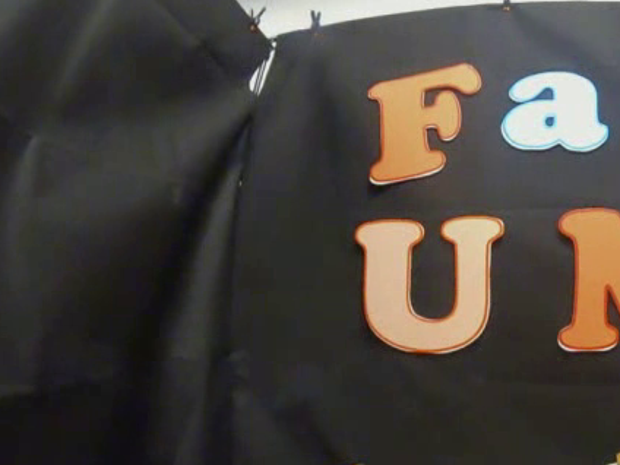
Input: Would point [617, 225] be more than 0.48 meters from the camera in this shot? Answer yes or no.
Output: Yes
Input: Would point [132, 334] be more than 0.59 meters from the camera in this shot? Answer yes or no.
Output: Yes
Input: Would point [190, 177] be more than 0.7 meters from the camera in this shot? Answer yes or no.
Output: Yes
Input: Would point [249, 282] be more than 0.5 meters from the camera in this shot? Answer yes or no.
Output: Yes
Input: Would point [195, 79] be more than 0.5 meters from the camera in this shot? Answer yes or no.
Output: Yes
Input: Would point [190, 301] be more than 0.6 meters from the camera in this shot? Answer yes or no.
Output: Yes
